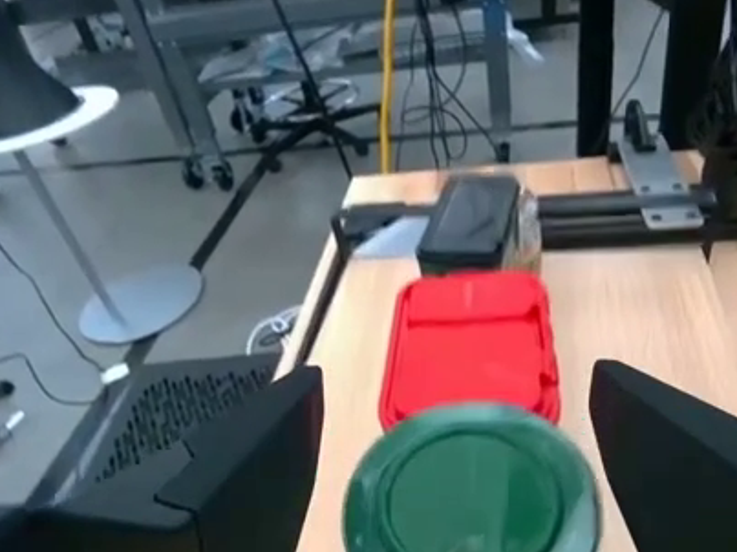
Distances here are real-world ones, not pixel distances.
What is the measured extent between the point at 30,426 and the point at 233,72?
1.482m

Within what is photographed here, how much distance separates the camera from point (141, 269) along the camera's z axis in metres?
2.205

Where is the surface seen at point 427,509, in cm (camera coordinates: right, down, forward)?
(1.0, 4.1, 10.3)

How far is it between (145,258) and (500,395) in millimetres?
2279

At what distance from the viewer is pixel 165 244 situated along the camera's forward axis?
7.625 feet

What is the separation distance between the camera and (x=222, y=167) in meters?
2.600

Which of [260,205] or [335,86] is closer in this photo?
[260,205]

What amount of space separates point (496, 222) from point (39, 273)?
2455mm

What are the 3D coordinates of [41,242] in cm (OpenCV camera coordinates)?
(-133.7, -13.7, 252.0)

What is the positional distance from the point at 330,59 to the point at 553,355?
7.283 ft

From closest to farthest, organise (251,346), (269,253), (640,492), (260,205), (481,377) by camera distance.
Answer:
(640,492)
(481,377)
(251,346)
(269,253)
(260,205)

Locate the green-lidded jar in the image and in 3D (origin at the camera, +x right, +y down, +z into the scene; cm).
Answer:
(472, 512), at (1.8, 4.1, 10.1)

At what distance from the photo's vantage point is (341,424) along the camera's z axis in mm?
258

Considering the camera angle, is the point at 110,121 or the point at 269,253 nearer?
the point at 269,253

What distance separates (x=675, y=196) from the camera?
0.556 meters

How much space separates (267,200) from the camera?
247.2cm

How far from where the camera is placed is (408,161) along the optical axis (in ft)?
7.935

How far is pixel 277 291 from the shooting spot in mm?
1951
